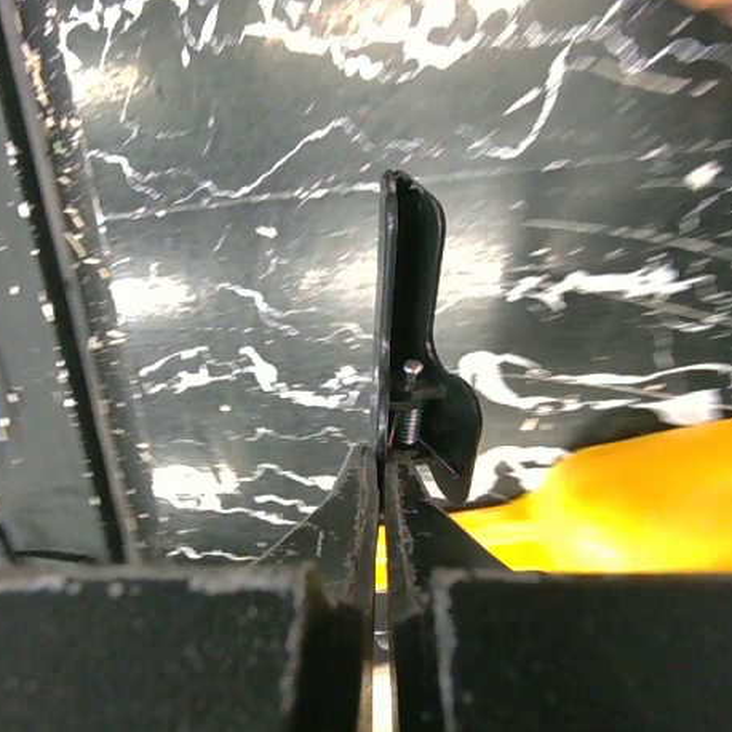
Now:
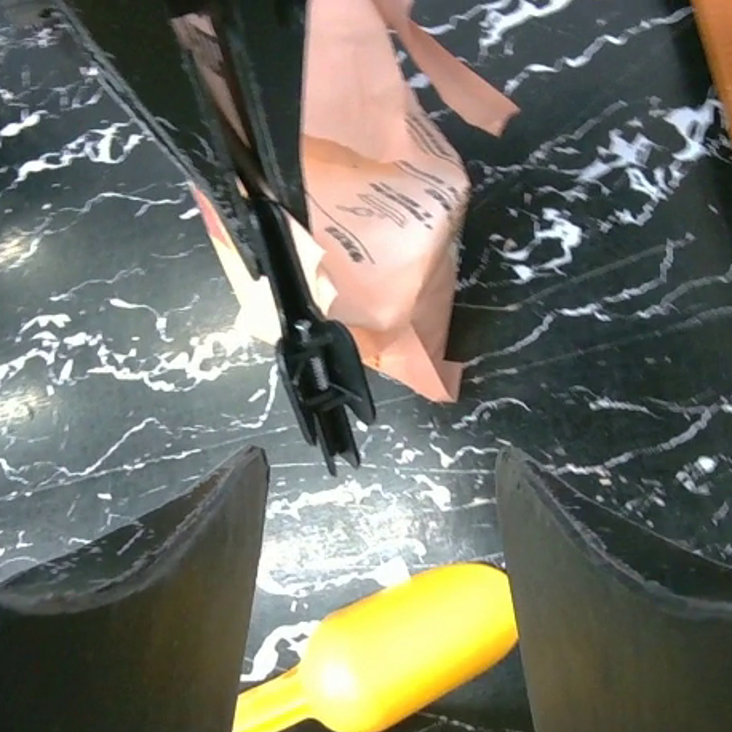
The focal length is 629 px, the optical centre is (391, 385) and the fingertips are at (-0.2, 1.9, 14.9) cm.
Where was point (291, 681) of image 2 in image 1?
[511, 512]
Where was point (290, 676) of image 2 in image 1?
[510, 508]
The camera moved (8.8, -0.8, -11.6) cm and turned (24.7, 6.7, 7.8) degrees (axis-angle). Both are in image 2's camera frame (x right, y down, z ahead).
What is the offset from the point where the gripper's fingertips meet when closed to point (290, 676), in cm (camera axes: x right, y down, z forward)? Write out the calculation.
In image 1: (510, 508)
Lens distortion: small
With the camera's turn undone = (510, 508) rotated by (-24.7, -6.7, -7.8) degrees = (489, 814)
Parallax in x = 489 - 290 = 199 px
Pixels from centre = 489 - 391 = 98 px
Depth = (focal length × move right - pixels from centre × move ahead) / parallax = (629 × 8.8 - 98 × (-11.6)) / 199 = (5535.2 - (-1136.8)) / 199 = 6672 / 199 = 33.5 cm
Right of the camera ≈ -5.5 cm
Down from the camera ≈ 15.7 cm
From the fingertips = (right, down, depth) - fingertips = (-5.5, 15.7, 33.5) - (-0.2, 1.9, 14.9) = (-5.3, 13.8, 18.6) cm
If I closed now, would that point be between the fingertips? no
